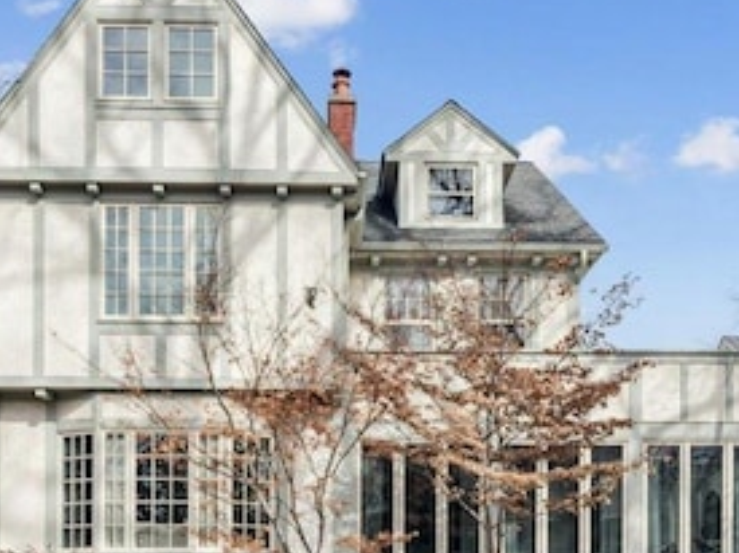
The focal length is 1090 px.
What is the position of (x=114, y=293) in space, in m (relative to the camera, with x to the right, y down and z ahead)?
(-3.66, 0.25, 15.54)

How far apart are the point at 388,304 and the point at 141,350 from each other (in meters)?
4.99

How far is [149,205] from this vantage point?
1568 cm

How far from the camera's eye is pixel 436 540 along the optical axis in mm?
15718

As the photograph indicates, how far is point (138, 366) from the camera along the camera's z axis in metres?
15.3

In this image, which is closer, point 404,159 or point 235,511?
point 235,511

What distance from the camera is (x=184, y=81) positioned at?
1583 centimetres

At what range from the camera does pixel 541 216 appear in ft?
66.0

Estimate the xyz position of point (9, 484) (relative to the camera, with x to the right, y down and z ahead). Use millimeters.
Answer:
(-5196, 3005, 15503)

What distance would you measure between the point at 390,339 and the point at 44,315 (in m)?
4.96

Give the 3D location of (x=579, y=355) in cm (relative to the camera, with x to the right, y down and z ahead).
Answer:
(292, 111, 1517)

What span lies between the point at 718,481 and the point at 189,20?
1029 cm

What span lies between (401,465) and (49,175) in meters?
6.50

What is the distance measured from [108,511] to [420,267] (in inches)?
274

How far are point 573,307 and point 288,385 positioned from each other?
665 centimetres

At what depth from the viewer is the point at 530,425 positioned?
46.1ft

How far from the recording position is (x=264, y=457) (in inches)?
587

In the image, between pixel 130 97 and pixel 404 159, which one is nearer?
pixel 130 97

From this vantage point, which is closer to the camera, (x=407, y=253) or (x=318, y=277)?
(x=318, y=277)

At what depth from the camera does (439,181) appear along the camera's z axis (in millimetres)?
19885

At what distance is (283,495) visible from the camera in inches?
609
